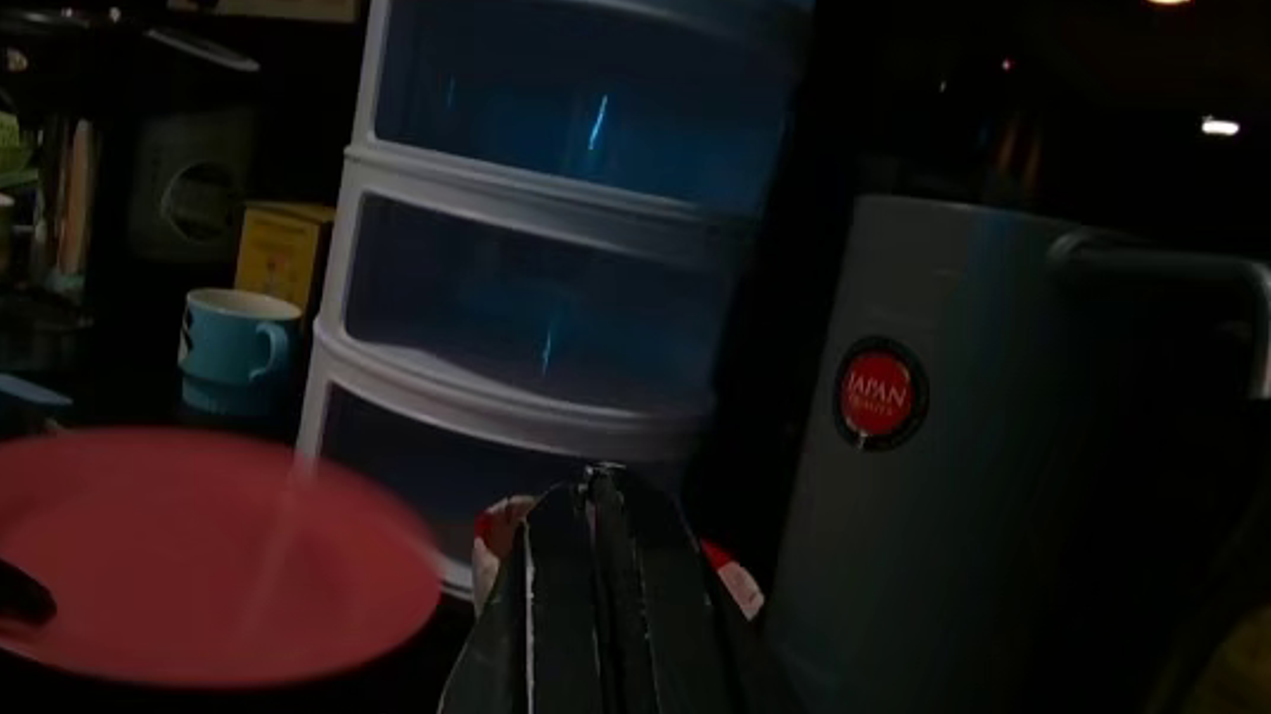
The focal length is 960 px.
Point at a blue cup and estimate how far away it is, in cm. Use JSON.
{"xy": [240, 335], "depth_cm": 67.2}
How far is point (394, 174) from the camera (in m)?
0.474
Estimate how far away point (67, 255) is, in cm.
73.3
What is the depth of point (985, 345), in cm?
37.4
